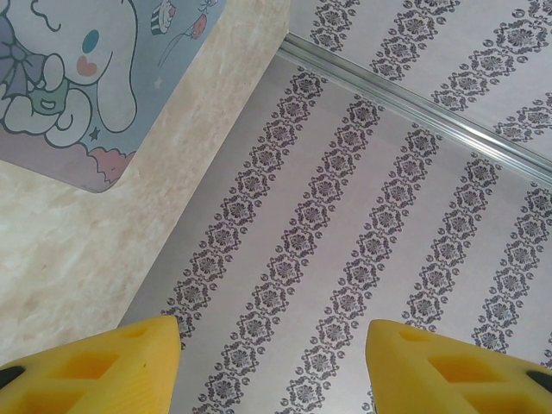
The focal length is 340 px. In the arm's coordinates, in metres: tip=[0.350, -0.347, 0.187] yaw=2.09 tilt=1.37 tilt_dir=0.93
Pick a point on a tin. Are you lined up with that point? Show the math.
Tin: pixel (78, 78)
Spot straight below the gripper: left of the picture
Offset right in the picture ≈ 0.040 m
Offset up in the picture ≈ -0.017 m
Picture right, in the arm's axes = (cos(yaw), sin(yaw)) = (cos(2.09), sin(2.09)) = (-0.496, 0.868)
Picture up, in the arm's axes = (-sin(yaw), cos(yaw)) = (-0.868, -0.496)
Move = offset right × picture right + offset up × picture up = 0.040 × (-0.496, 0.868) + (-0.017) × (-0.868, -0.496) = (-0.005, 0.043) m
New position = tip + move = (0.350, -0.347) + (-0.005, 0.043) = (0.345, -0.304) m
Distance to move = √((-0.005)² + 0.043²) = 0.043 m
Lined up (within 0.02 m)? 0.043 ≥ 0.02, so no
